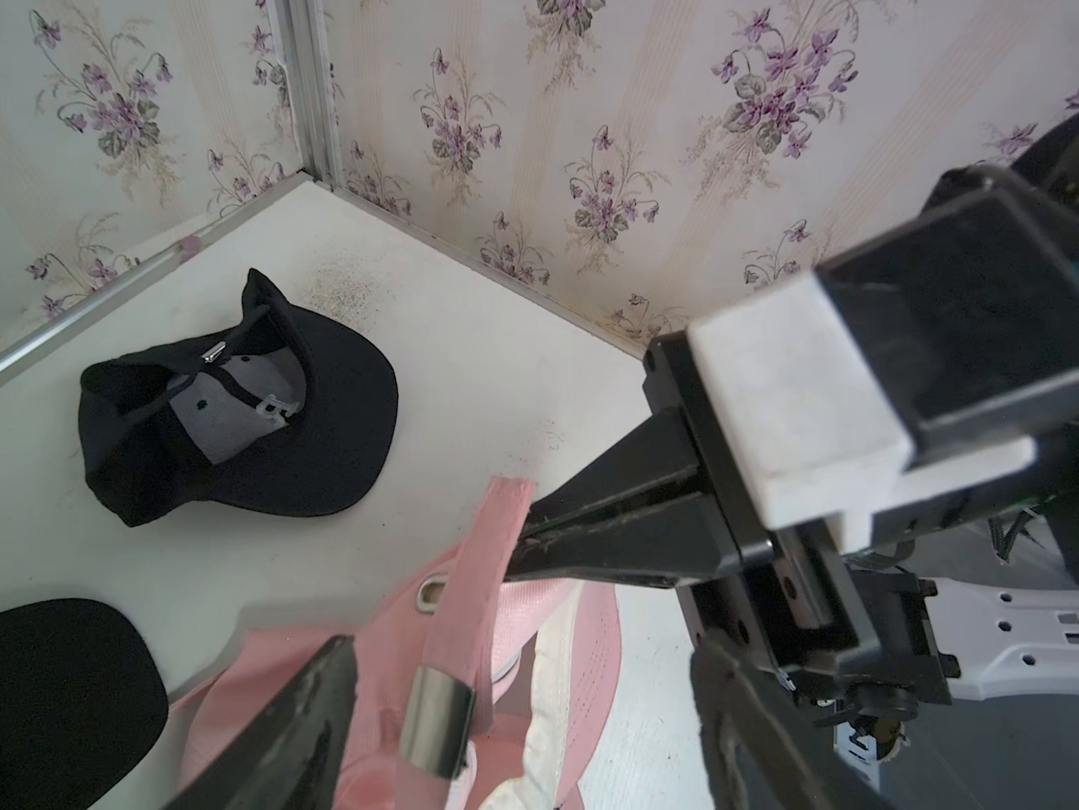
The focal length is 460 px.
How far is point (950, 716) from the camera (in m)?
0.441
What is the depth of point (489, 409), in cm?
51.2
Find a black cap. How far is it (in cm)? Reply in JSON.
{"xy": [248, 415], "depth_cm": 43.1}
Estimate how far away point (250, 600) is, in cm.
37.0
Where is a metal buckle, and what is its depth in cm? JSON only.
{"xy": [439, 711], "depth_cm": 11.5}
